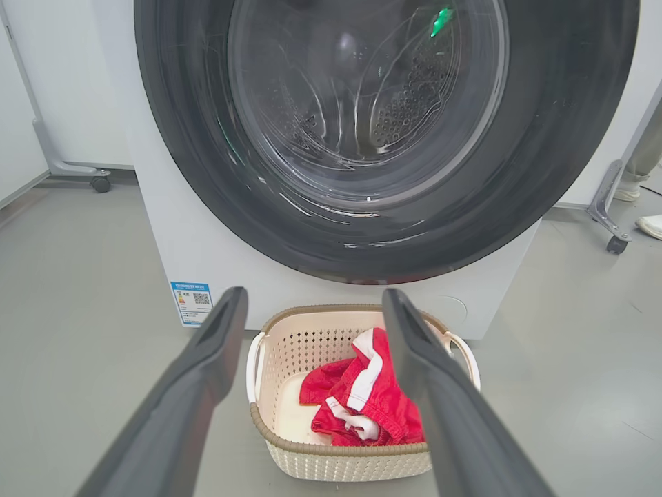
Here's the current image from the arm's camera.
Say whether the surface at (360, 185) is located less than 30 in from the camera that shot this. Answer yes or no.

yes

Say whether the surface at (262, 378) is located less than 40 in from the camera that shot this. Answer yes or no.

yes

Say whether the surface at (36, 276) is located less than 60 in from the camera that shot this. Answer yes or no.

yes

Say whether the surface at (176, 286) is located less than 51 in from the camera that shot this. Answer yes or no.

yes

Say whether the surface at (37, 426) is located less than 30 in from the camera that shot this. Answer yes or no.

yes

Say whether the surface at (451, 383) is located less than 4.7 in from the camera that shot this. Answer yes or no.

yes

